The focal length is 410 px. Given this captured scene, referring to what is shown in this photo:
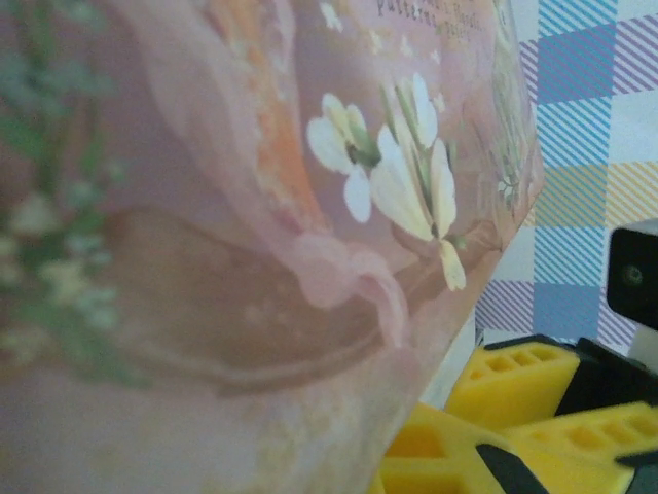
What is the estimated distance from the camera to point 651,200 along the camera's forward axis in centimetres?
52.7

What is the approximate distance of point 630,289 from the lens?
0.579 feet

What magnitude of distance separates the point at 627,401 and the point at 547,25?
55.3 centimetres

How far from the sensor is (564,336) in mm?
616

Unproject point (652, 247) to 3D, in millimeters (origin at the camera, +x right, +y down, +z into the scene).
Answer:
(136, 0, 165)

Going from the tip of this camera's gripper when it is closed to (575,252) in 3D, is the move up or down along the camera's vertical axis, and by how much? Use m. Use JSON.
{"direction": "up", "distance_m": 0.029}

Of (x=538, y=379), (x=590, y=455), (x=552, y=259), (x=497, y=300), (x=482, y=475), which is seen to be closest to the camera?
(x=482, y=475)

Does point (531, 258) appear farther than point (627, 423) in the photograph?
Yes

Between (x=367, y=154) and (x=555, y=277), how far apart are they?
2.105 ft

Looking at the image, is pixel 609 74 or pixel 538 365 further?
pixel 609 74

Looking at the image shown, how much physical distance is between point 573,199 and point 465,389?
524 millimetres

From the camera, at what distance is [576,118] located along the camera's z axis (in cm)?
54.8

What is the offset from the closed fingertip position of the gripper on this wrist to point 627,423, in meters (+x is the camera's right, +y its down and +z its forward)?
(0.103, 0.025, 0.044)

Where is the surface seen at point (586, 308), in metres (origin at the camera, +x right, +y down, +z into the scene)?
(0.390, 0.089, 0.593)

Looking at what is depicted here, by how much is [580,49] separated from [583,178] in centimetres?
16.9

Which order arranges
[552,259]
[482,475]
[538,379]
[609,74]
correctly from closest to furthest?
[482,475] → [538,379] → [609,74] → [552,259]

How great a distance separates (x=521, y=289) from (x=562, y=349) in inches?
19.59

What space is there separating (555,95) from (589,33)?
79 millimetres

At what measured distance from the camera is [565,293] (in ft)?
1.978

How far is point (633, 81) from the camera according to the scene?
1.670 feet

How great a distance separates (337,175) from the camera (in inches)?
2.40

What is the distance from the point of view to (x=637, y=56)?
50.2 cm

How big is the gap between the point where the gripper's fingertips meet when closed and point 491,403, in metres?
0.104

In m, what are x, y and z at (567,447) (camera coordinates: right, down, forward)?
(0.078, 0.064, 0.128)

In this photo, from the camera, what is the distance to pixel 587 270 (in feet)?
1.907

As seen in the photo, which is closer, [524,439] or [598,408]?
[524,439]

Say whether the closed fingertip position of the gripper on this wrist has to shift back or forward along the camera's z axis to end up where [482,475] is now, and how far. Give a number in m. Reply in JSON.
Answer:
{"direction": "back", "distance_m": 0.038}
